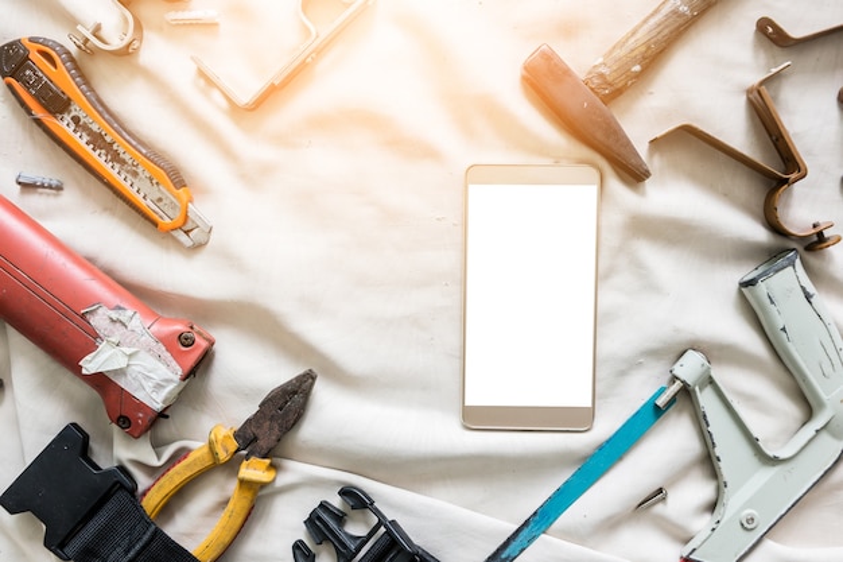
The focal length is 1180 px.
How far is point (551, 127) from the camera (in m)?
0.688
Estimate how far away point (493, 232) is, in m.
0.693
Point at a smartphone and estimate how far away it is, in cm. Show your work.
Pixel: (529, 297)
Opposite edges: (527, 429), (532, 167)
Size in the image = sqrt((532 - 527)^2 + (429 - 167)^2) = 262 px
Physical size ≈ 15.4 cm
Distance from the camera = focal length * physical size / size in the image = 1180 * 15.4 / 262 = 69.4 cm
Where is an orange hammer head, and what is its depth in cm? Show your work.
Pixel: (582, 111)
Opposite edges: (529, 55), (645, 178)
Size in the image = sqrt((645 - 529)^2 + (178 - 55)^2) = 169 px
Physical size ≈ 9.6 cm
Distance from the camera = focal length * physical size / size in the image = 1180 * 9.6 / 169 = 67.0 cm
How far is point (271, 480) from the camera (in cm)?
69.2
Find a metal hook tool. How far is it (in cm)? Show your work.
Pixel: (765, 170)
Opposite edges: (746, 90), (819, 248)
Size in the image = sqrt((819 - 746)^2 + (248 - 90)^2) = 174 px
Physical size ≈ 10.0 cm
Distance from the camera = focal length * physical size / size in the image = 1180 * 10.0 / 174 = 67.8 cm
